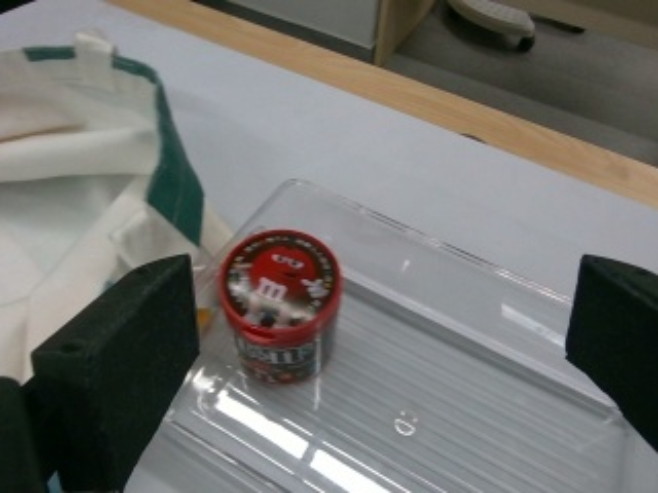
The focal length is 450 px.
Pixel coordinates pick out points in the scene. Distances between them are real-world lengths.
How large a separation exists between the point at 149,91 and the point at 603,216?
0.375 meters

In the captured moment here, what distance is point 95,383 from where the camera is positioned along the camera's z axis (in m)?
0.063

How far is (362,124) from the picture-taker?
17.22 inches

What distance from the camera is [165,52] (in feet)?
1.621

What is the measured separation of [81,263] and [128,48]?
0.347 metres

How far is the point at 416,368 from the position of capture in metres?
0.289

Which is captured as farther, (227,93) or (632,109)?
(632,109)

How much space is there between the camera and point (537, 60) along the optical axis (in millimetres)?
1608

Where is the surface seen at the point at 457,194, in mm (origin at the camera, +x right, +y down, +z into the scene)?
(113, -46, 387)

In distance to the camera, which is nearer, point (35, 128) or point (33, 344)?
point (33, 344)

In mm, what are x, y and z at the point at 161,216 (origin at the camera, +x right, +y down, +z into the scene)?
(-89, -16, 242)

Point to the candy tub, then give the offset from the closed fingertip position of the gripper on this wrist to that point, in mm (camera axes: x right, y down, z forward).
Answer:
[280, 307], offset (-36, 24, 110)

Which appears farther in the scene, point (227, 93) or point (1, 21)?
point (1, 21)

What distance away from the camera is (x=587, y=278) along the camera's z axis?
0.087 m

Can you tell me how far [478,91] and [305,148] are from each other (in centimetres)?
126.0

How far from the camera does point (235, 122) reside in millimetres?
430

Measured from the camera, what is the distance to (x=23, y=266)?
32.2 centimetres

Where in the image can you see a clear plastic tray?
(486,401)

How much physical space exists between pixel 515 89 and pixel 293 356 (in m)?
1.529
